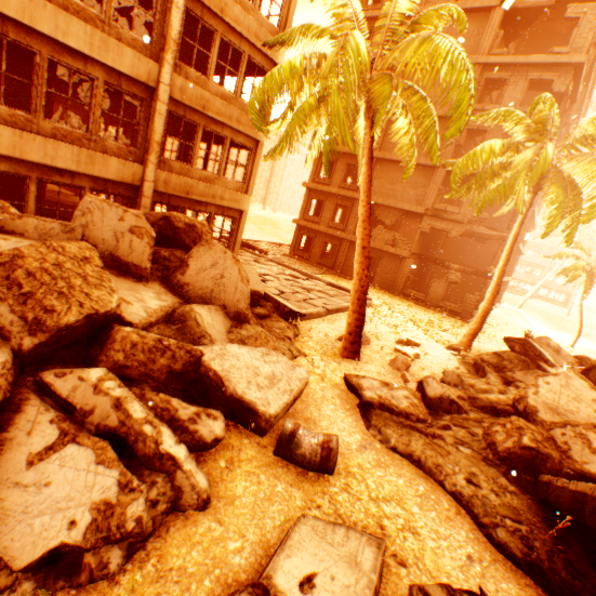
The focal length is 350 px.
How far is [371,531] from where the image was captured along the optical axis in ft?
14.0

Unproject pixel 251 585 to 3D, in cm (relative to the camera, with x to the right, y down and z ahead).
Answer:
(-45, 278, 332)

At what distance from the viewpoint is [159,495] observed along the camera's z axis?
3.78 m

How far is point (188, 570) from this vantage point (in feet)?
11.2

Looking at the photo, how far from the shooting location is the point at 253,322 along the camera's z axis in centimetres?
894

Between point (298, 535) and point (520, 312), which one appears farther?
point (520, 312)

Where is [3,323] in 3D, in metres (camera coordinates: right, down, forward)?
(-3.74, 0.33, 4.26)

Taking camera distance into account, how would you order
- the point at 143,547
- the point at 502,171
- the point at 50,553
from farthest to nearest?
1. the point at 502,171
2. the point at 143,547
3. the point at 50,553

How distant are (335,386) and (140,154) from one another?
9568 millimetres

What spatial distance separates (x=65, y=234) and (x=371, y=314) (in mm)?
12685

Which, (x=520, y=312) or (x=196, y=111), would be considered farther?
(x=520, y=312)

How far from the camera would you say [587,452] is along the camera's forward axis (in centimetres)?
591

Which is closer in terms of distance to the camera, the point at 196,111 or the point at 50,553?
the point at 50,553

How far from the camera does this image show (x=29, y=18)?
7.84 metres

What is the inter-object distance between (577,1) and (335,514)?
3408 cm

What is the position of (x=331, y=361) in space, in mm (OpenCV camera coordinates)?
(861, 1664, 9067)

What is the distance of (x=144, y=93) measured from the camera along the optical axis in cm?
1053

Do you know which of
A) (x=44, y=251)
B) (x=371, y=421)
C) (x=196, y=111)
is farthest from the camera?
(x=196, y=111)

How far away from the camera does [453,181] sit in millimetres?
15524

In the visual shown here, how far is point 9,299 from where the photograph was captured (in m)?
4.21

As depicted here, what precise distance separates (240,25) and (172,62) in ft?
10.9

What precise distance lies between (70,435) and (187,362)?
198 cm

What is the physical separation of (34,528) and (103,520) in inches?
24.0
